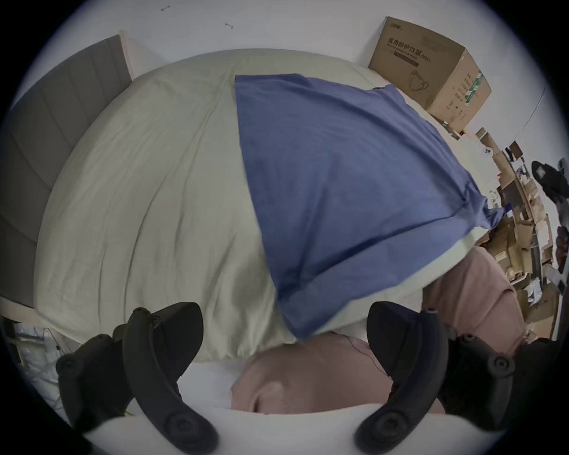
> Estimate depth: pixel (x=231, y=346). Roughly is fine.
approximately 11 cm
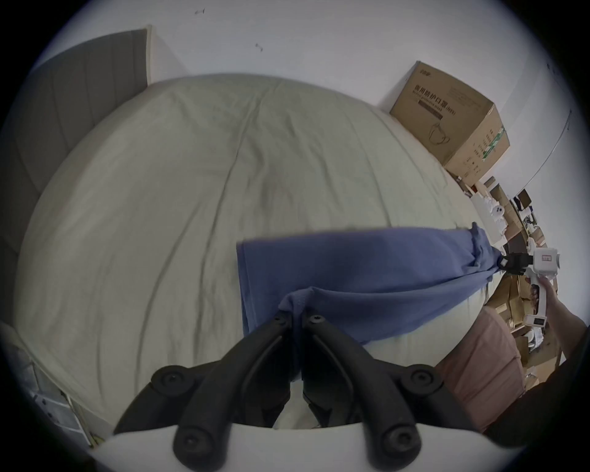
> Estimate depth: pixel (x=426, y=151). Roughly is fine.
approximately 65 cm
